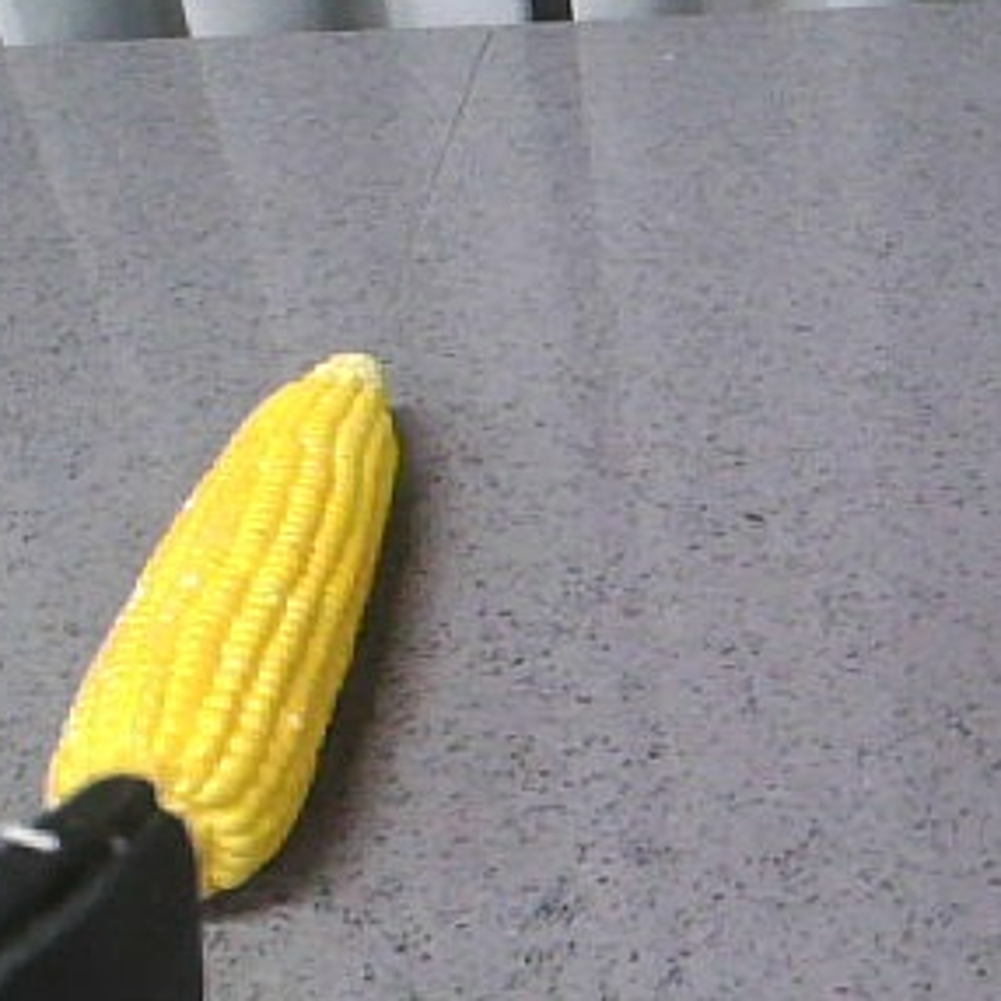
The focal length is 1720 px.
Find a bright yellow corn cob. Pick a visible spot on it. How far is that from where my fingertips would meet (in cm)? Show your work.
Where the fingertips would meet: pixel (767, 887), depth ≈ 11.7 cm
Bright yellow corn cob: pixel (218, 673), depth ≈ 35.5 cm
Ahead = object depth − fingertip depth = 35.5 − 11.7 = 23.8 cm
Right of the fingertips ≈ -10.7 cm
Down from the fingertips ≈ 2.1 cm
Total distance = √(ahead² + right² + down²) = √(23.8² + (-10.7)² + 2.1²) = 26.2 cm
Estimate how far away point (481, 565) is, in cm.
45.0
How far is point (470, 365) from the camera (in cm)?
53.2
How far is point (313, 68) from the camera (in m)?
0.734
